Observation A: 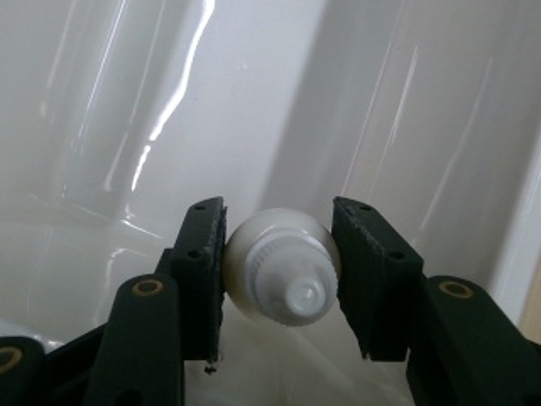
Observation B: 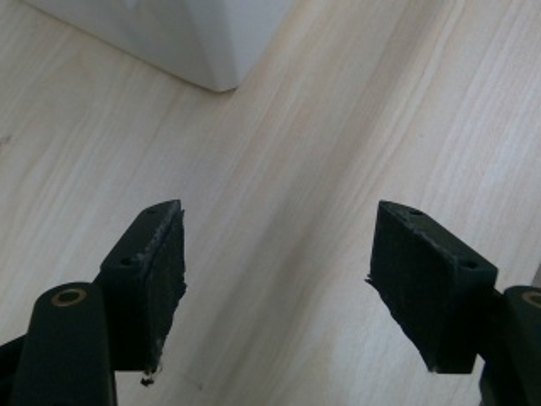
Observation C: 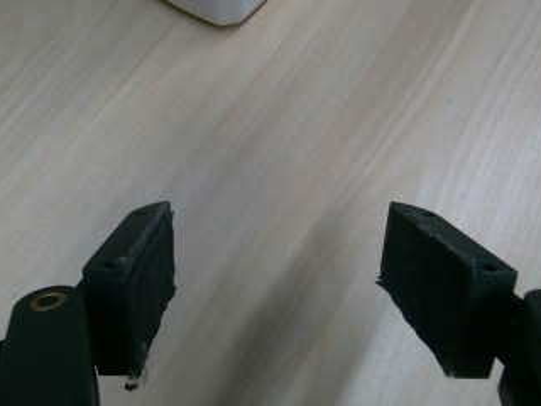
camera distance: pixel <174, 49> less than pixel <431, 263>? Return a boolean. False
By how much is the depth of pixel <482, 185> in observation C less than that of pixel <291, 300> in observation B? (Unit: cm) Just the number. 2.4
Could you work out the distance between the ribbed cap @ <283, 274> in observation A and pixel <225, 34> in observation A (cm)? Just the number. 17.2
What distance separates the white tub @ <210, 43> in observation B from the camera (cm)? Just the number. 14.2
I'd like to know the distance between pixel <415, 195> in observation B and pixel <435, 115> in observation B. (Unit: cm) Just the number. 4.1
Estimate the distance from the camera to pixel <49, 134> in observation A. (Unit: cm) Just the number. 20.1
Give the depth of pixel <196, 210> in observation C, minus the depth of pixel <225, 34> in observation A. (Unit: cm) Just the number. -7.0
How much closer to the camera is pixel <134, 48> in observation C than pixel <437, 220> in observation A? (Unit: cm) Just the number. 5.1
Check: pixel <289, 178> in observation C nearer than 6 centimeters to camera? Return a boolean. False
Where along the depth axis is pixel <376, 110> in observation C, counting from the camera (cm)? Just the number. 15.4
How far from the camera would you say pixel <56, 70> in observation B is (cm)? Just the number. 19.2
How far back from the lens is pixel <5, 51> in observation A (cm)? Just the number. 20.2
